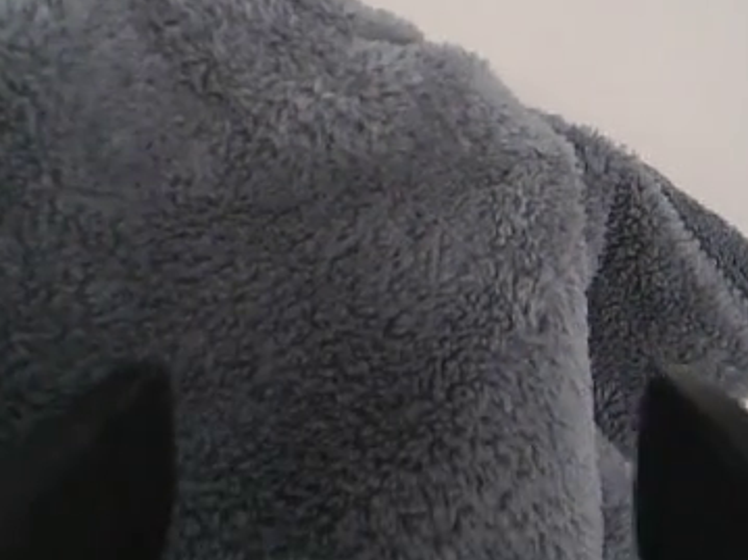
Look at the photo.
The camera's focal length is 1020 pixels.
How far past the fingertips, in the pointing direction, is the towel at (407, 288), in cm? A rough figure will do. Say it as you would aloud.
Four centimetres.
